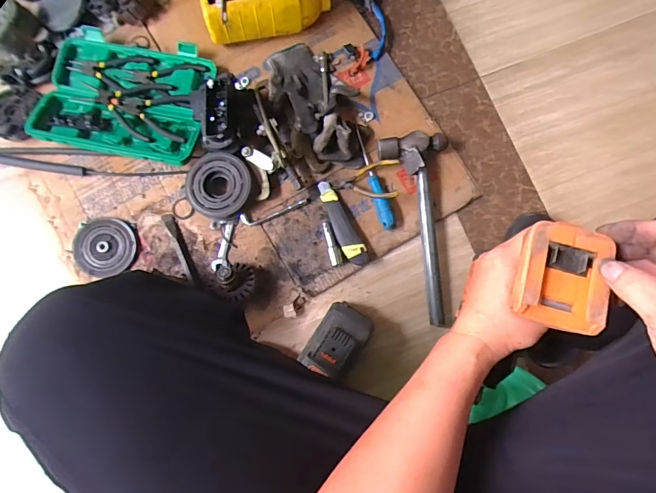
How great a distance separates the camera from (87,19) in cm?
79.0

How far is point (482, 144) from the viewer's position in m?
0.738

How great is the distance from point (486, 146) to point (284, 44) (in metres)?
0.426

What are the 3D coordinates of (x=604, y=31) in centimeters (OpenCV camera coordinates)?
(53.6, -41.6, 77.5)

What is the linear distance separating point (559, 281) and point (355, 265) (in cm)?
40.3

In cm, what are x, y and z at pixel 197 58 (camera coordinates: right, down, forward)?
(-24.4, -35.1, 74.9)

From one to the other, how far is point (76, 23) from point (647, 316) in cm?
100.7

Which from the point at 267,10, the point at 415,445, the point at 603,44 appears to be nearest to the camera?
the point at 415,445

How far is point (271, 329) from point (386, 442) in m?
0.402

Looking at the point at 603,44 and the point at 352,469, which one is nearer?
the point at 352,469

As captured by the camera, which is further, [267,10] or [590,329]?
[267,10]

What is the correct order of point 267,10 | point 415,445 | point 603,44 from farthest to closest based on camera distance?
point 603,44
point 267,10
point 415,445

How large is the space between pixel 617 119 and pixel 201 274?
0.805 metres

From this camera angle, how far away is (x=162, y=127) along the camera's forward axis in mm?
726

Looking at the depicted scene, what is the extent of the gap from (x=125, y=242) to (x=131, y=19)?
45.0cm

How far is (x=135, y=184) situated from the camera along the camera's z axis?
2.421ft

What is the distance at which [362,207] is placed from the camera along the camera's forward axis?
27.92 inches

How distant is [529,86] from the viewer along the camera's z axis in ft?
2.484

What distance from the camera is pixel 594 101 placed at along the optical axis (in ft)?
2.450

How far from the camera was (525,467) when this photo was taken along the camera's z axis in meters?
0.317

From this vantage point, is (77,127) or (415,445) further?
(77,127)

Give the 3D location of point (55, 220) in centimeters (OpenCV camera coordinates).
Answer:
(-49.3, -4.8, 72.6)

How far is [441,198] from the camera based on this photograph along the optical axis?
2.323 feet
